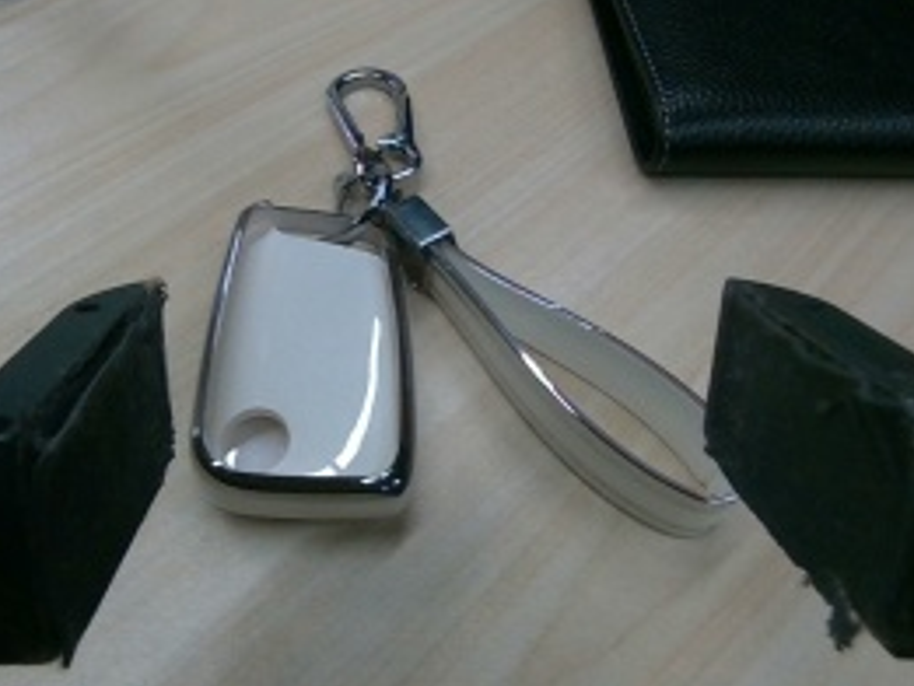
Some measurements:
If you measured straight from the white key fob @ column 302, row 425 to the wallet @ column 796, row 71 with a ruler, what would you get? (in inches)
6.2
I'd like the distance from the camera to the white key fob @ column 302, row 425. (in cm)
14.0
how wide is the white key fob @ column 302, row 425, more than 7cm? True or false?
false
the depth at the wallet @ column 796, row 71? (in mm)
196
